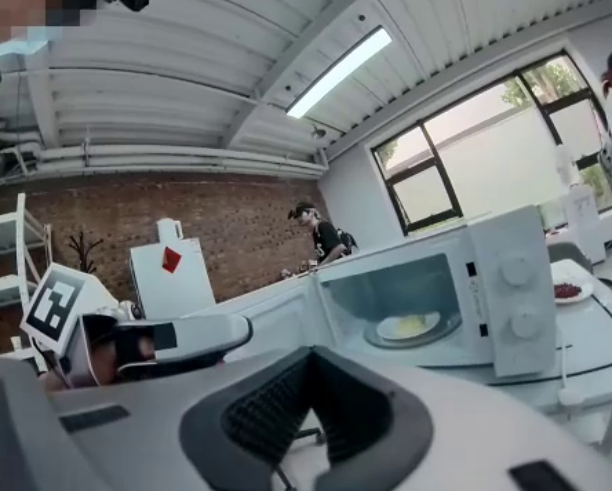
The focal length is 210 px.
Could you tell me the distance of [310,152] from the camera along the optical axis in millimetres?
3102

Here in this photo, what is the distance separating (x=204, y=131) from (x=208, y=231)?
1.05 meters

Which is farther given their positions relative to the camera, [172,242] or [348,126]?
[348,126]

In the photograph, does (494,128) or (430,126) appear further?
(430,126)

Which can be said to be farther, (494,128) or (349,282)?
(494,128)

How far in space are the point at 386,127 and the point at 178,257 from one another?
2.89 m

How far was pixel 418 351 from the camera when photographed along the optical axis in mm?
305

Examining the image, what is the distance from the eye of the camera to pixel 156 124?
1552 millimetres

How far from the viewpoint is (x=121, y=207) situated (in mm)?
1498

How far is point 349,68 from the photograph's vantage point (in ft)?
4.20

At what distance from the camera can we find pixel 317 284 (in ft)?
1.36

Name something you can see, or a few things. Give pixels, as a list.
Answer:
- microwave [451,295]
- food [408,326]
- small dish [568,293]

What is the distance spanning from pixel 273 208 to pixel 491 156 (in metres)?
2.82

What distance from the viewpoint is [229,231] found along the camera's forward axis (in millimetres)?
2169

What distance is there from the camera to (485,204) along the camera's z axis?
6.659 ft

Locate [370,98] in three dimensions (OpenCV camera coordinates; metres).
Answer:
(0.769, -1.787, 2.148)

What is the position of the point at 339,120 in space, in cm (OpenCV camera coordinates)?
(43.7, -164.8, 247.5)

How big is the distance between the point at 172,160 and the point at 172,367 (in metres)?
2.15
